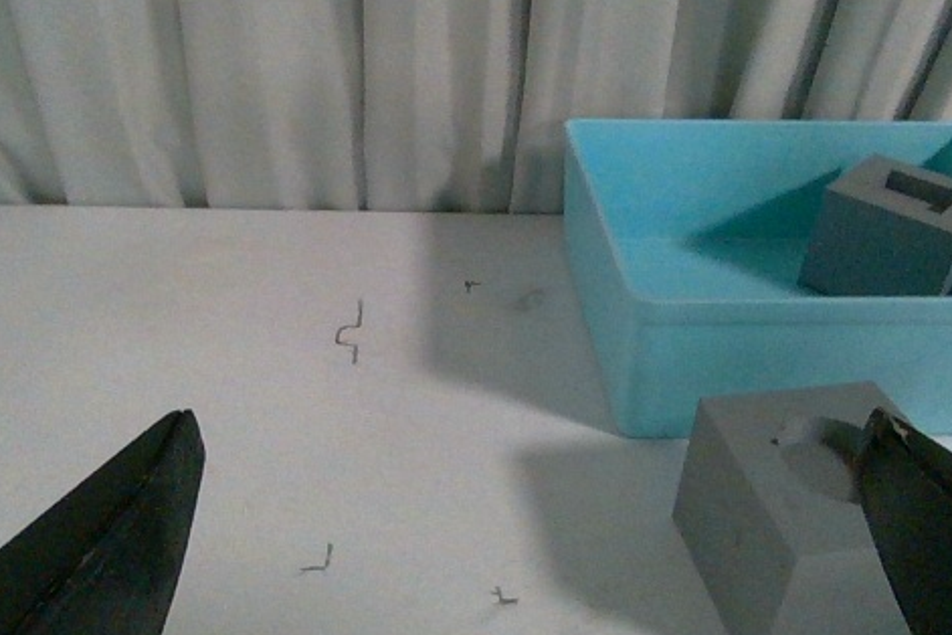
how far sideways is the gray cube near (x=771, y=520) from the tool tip 12.0 cm right, more or less.
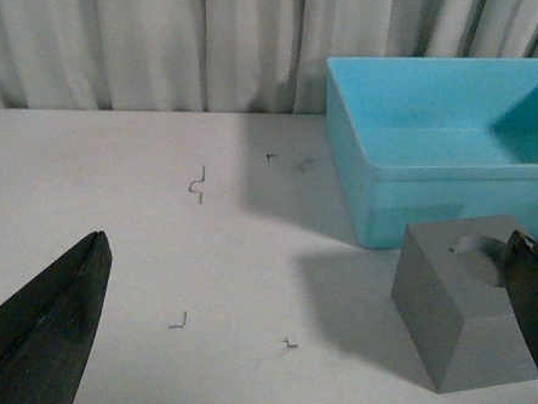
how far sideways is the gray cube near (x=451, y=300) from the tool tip 12.0 cm right, more or less.
